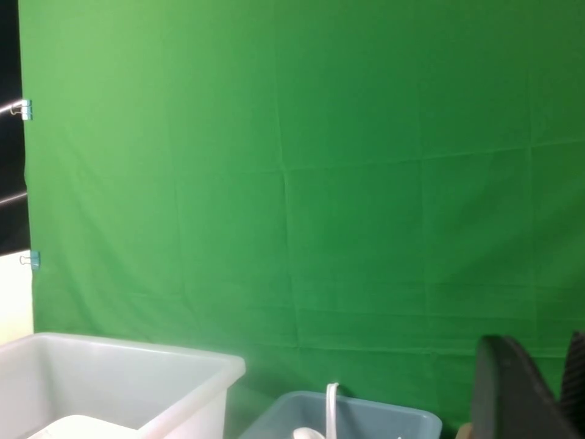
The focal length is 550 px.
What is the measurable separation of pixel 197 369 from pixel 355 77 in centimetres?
45.7

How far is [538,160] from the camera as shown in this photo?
620mm

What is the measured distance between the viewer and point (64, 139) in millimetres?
935

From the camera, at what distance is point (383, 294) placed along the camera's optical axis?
2.365ft

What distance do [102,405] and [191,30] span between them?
0.578 m

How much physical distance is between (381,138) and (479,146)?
0.404ft

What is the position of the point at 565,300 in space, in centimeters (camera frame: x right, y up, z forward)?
(31.8, -9.4, 62.3)

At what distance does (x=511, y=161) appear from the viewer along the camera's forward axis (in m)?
0.633

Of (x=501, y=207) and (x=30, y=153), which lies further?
(x=30, y=153)

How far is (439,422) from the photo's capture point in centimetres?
68.7

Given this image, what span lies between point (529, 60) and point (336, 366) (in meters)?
0.462

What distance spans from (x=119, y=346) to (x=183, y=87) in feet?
1.298

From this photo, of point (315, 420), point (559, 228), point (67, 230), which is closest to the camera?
point (559, 228)

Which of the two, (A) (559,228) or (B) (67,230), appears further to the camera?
(B) (67,230)

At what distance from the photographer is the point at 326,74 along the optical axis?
725mm

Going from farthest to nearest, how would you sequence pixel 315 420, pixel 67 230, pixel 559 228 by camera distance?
pixel 67 230, pixel 315 420, pixel 559 228

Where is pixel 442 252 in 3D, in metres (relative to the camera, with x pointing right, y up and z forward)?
(0.188, -0.042, 0.680)

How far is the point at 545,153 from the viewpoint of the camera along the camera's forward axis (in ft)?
2.022

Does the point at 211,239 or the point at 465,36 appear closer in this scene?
the point at 465,36

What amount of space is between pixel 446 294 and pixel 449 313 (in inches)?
0.97

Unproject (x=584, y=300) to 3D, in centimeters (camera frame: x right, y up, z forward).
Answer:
(33.6, -9.3, 61.4)

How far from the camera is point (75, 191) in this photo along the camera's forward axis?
935mm

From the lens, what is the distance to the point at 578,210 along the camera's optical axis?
60.6 centimetres
